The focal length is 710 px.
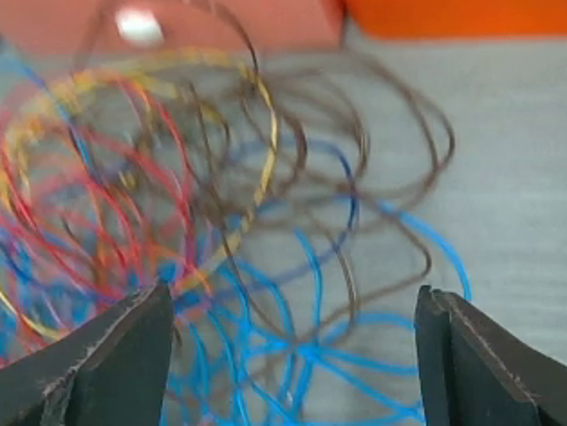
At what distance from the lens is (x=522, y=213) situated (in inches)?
11.63

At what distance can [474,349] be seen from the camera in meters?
0.110

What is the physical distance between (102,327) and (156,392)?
24 millimetres

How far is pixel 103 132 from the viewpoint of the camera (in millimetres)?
371

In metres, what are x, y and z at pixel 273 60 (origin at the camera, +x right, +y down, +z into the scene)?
(-0.005, -0.075, 0.351)

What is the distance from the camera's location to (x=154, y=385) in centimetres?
13.4

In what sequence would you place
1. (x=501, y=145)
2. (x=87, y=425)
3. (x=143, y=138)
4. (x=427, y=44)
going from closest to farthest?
(x=87, y=425), (x=501, y=145), (x=427, y=44), (x=143, y=138)

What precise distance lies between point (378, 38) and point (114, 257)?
16.5 cm

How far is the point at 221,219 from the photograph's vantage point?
0.331 m

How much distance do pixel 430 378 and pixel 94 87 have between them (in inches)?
11.54

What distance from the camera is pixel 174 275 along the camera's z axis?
33.2 cm

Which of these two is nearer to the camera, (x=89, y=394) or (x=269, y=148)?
(x=89, y=394)

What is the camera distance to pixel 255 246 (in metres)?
0.328

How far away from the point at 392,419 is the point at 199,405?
0.086 m

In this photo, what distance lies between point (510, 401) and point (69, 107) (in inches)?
13.26

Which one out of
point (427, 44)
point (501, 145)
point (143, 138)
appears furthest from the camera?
point (143, 138)

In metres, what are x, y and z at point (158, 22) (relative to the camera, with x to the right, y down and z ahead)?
(-0.059, -0.090, 0.339)

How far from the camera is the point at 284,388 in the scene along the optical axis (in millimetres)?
304

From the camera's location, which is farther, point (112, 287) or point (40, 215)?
point (40, 215)

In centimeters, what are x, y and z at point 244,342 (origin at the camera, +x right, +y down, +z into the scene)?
(-1.7, 5.8, 31.6)

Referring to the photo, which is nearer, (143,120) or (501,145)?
(501,145)

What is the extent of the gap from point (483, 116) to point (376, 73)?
5.5cm

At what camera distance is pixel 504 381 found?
9.3 cm
